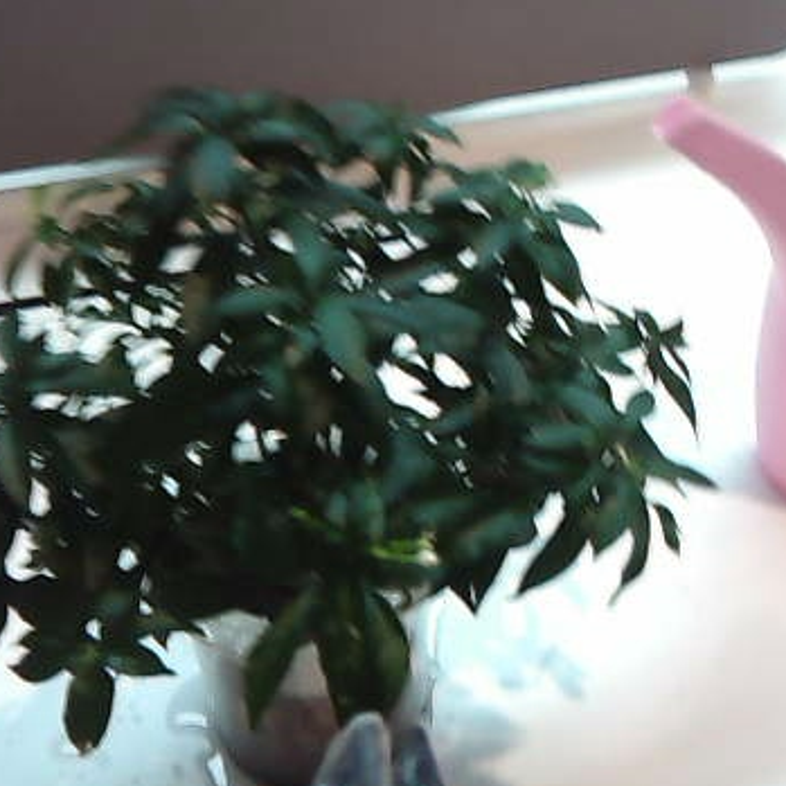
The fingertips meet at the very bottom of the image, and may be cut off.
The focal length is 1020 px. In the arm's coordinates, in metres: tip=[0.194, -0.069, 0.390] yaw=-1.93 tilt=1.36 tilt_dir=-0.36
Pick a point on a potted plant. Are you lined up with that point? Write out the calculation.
Potted plant: pixel (291, 417)
Spot straight below the gripper: below the image
Offset right in the image ~ -0.036 m
Offset up in the image ~ 0.115 m
Image right, in the arm's axes = (cos(yaw), sin(yaw)) = (cos(-1.93), sin(-1.93)) = (-0.352, -0.936)
Image up, in the arm's axes = (-sin(yaw), cos(yaw)) = (0.936, -0.352)
Move = offset right * image right + offset up * image up = -0.036 * (-0.352, -0.936) + 0.115 * (0.936, -0.352) = (0.120, -0.007) m
Target = tip + move = (0.194, -0.069) + (0.120, -0.007) = (0.314, -0.076) m
Length of the move = sqrt(0.120**2 + (-0.007)**2) = 0.120 m
Lined up (within 0.02 m)? 0.120 >= 0.02, so no
